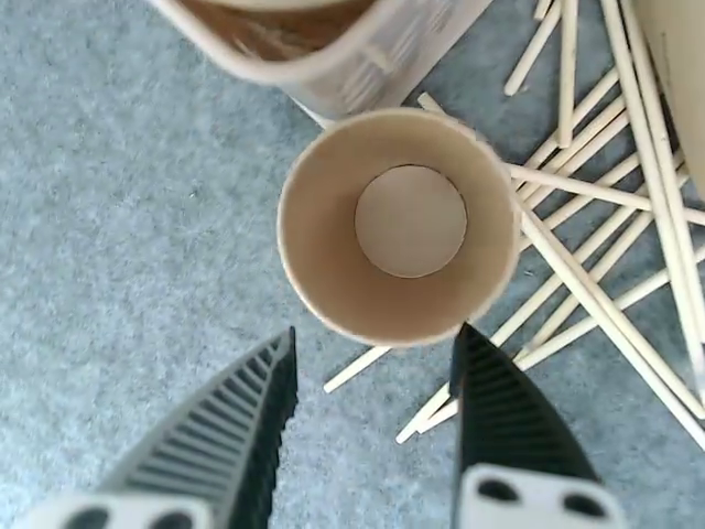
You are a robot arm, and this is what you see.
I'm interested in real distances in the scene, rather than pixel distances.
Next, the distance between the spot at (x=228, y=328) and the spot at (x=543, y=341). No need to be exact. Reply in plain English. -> About 15 centimeters, straight-line.
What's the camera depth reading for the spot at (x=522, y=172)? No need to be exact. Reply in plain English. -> Approximately 21 centimeters.
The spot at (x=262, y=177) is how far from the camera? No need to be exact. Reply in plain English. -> Its depth is about 23 centimeters.
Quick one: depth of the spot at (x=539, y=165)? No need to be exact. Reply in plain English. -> Somewhere near 21 centimeters.
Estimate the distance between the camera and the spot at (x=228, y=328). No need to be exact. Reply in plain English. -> I'd say 25 centimeters.
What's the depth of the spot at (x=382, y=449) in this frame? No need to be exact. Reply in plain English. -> Roughly 26 centimeters from the viewpoint.
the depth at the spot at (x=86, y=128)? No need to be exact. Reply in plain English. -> It's roughly 23 centimeters from the lens.
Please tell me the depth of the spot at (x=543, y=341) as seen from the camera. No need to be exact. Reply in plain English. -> Looks like 23 centimeters.
